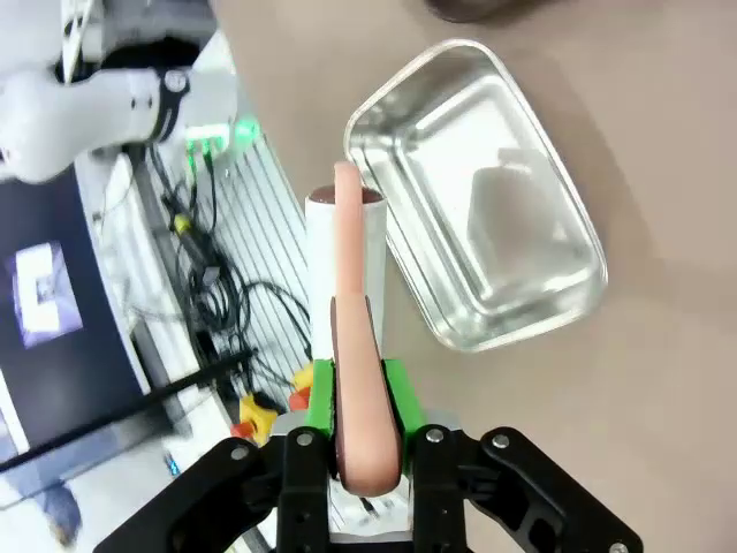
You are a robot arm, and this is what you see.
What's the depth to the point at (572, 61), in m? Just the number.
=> 0.231
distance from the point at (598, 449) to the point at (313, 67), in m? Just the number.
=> 0.421
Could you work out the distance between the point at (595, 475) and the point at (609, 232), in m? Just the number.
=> 0.198
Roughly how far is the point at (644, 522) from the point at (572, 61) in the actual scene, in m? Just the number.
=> 0.369
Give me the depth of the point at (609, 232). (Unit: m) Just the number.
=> 0.247
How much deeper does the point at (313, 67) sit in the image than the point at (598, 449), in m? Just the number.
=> 0.080
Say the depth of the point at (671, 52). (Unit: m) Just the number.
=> 0.186
